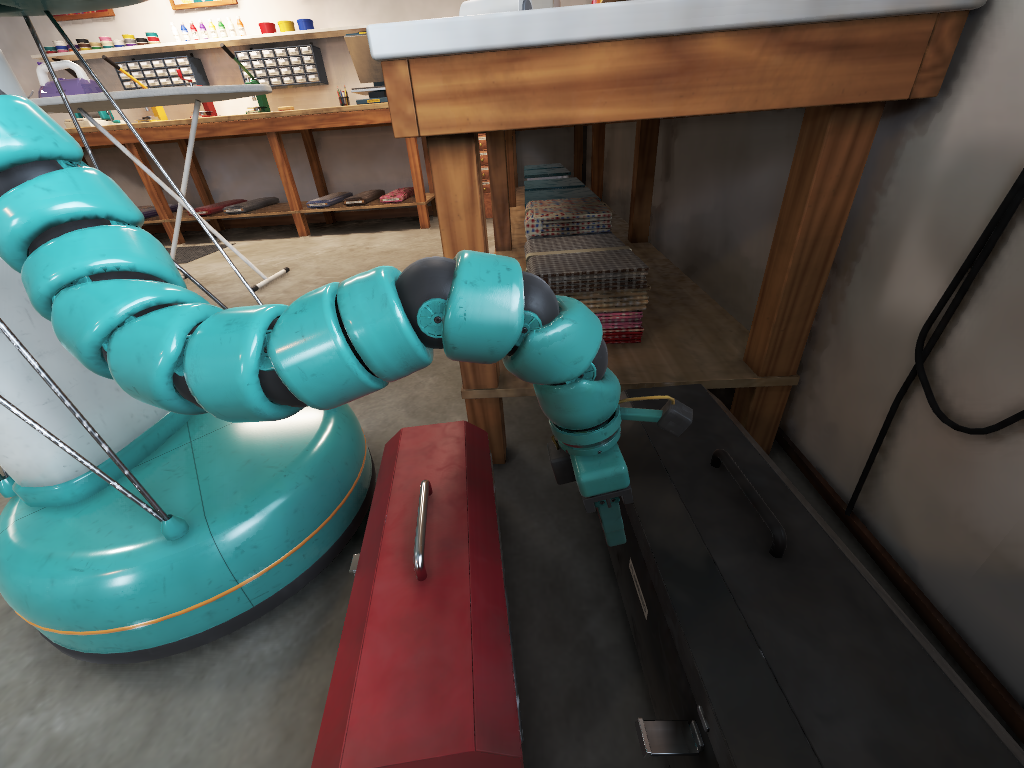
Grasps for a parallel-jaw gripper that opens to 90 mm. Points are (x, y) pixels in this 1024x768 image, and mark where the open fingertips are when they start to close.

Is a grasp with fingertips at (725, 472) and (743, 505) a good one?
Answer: No

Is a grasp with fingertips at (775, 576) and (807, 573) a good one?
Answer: No

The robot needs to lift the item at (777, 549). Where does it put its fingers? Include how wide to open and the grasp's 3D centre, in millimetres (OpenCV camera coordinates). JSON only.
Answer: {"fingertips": [[724, 509], [772, 507]], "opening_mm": 51, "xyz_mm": [258, 136, 455]}

